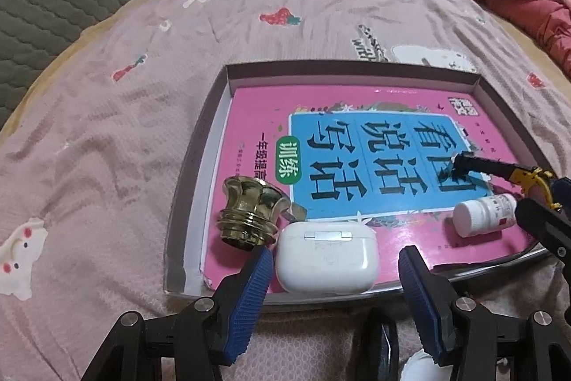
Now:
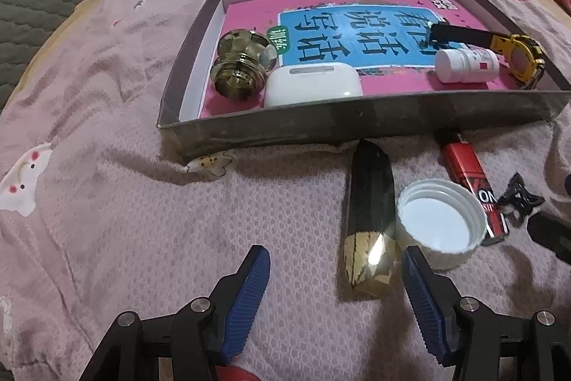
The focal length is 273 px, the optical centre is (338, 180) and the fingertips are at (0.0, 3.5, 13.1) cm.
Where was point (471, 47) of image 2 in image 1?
[491, 182]
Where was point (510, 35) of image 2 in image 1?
[532, 169]
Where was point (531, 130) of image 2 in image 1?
[534, 274]
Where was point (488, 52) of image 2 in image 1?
[509, 199]
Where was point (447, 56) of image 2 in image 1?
[468, 211]
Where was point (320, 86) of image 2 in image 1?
[336, 263]
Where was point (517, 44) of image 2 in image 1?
[538, 181]
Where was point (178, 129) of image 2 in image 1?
[185, 299]
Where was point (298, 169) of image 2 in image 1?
[307, 337]
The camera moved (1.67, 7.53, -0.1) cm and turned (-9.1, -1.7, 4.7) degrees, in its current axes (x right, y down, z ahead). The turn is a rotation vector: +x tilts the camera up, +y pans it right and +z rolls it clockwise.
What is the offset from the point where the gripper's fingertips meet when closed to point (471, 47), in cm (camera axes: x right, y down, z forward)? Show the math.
Match in image 1: (491, 182)
Lens distortion: too large to triangulate
Depth: about 21.8 cm
Right of the camera: about 12.9 cm
Down from the camera: about -12.8 cm
From the fingertips = (right, down, depth) - fingertips = (12.9, -12.8, 21.8) - (0.0, 3.5, 13.1) = (12.9, -16.3, 8.7) cm
Between the fingers? no
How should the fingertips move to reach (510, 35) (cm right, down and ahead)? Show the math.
Match in image 1: (532, 169)
Lens distortion: too large to triangulate
Depth: about 17.9 cm
Right of the camera: about 15.2 cm
Down from the camera: about -12.7 cm
From the fingertips = (right, down, depth) - fingertips = (15.2, -12.7, 17.9) - (0.0, 3.5, 13.1) = (15.2, -16.2, 4.8) cm
Between the fingers? no
